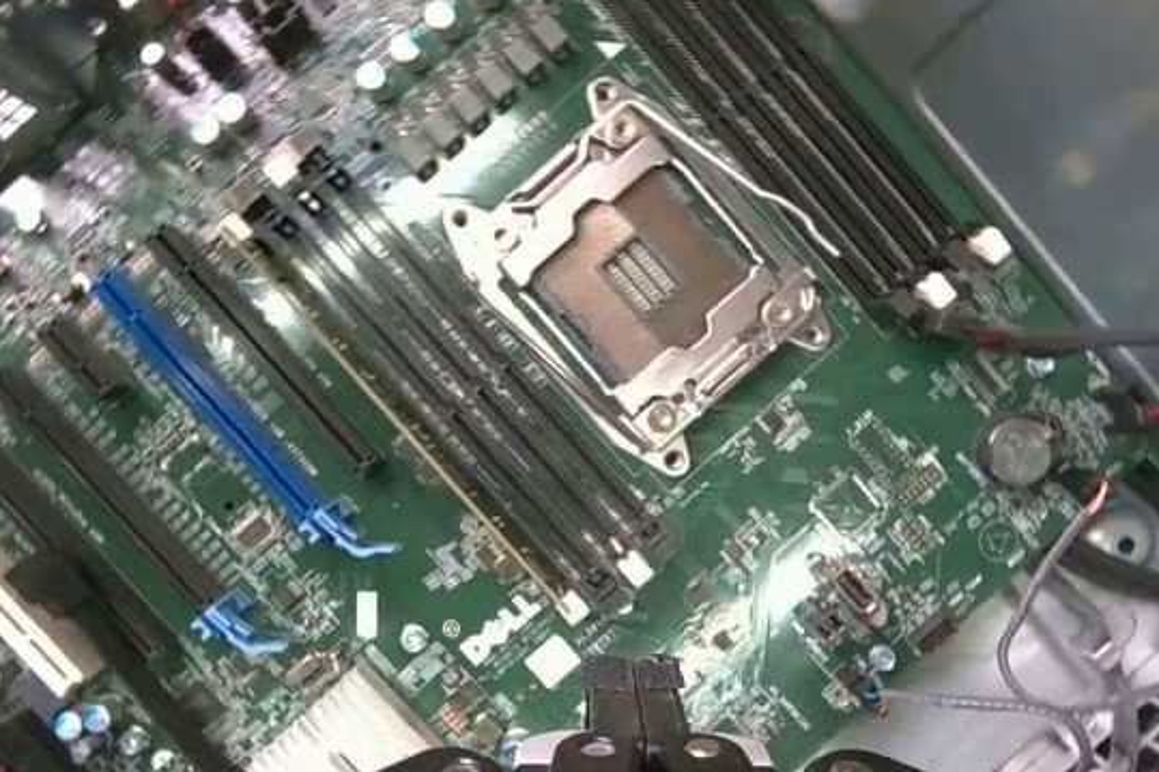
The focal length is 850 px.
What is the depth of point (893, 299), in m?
0.236
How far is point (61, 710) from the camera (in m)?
0.247
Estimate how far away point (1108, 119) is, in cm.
19.6
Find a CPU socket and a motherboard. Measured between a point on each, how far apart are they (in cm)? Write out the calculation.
CPU socket: pixel (639, 263), depth ≈ 25.0 cm
Motherboard: pixel (448, 338), depth ≈ 24.7 cm
Offset in the image plane ≈ 6.0 cm
Depth offset = 25.0 - 24.7 = 0.3 cm
Straight-line distance = √(offset in the image plane² + depth offset²) = √(6.0² + 0.3²) = 6.0 cm
